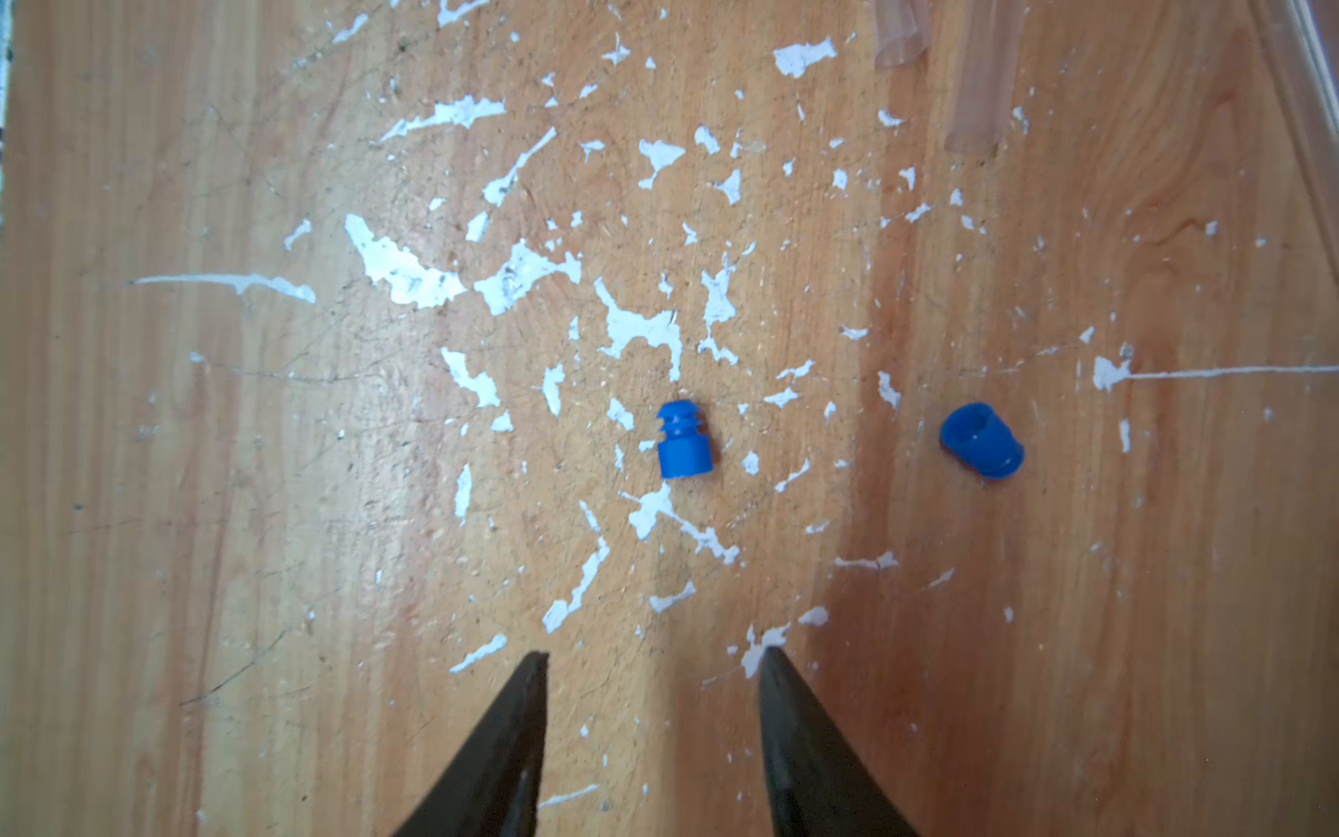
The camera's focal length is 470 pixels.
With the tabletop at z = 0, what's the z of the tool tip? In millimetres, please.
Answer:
54
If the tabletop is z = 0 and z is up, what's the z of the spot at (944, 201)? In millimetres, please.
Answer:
0
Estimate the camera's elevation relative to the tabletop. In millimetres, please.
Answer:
148
